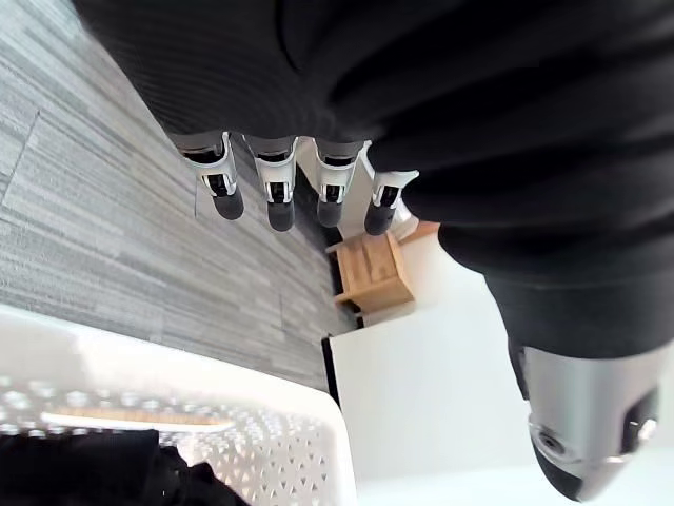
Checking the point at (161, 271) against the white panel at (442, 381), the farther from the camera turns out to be the white panel at (442, 381).
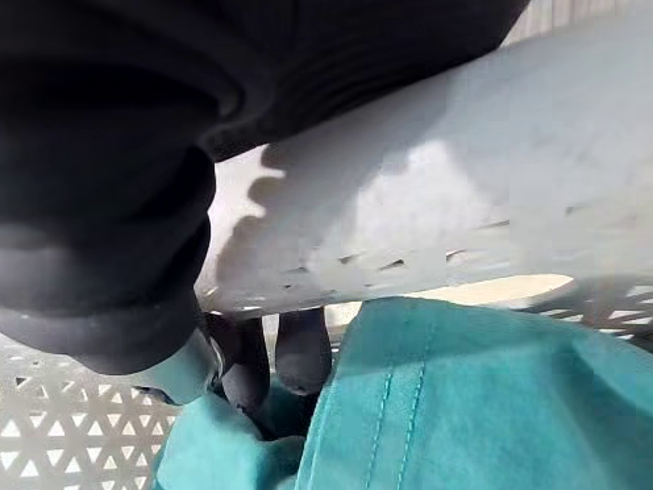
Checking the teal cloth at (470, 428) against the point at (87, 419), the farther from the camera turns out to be the point at (87, 419).
